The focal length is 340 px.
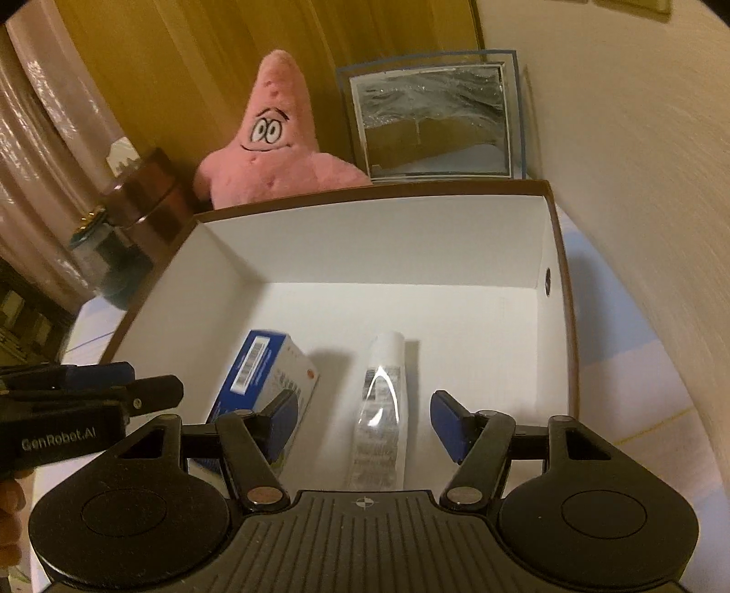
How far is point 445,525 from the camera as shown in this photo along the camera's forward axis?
50mm

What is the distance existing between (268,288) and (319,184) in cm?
13.4

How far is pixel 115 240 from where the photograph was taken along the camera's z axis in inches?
15.40

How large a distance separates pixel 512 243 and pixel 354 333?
0.16m

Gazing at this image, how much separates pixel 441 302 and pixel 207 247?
0.25m

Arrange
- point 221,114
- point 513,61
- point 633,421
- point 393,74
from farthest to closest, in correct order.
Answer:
point 221,114, point 393,74, point 513,61, point 633,421

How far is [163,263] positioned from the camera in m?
0.30

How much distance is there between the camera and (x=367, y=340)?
30.9 centimetres

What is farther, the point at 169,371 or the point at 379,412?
the point at 169,371

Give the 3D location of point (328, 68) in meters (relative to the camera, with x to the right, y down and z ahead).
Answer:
(-0.043, -0.309, 0.342)

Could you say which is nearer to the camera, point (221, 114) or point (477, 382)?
point (477, 382)

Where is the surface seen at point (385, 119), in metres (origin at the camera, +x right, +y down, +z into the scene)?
(0.027, -0.239, 0.363)

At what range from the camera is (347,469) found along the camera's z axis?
0.797 ft

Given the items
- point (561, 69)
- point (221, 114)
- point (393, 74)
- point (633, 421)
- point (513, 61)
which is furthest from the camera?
point (221, 114)

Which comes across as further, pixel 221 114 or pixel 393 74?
pixel 221 114

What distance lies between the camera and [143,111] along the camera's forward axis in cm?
32.4

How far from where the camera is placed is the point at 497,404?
0.24m

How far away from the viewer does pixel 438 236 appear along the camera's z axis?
0.27m

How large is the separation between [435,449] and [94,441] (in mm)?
217

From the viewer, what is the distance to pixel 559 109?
26.1 cm

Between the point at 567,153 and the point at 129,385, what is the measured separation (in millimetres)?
419

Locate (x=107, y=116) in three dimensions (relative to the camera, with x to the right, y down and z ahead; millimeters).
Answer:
(-1006, -791, 881)

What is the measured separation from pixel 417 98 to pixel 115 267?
474mm
